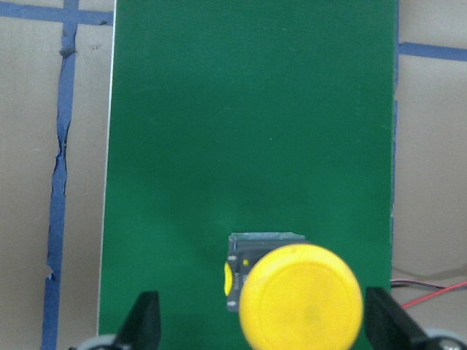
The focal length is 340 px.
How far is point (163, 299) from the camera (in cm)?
16.8
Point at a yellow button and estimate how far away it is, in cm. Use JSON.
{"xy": [302, 304], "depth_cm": 11.1}
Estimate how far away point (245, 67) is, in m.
0.176
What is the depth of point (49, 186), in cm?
23.1
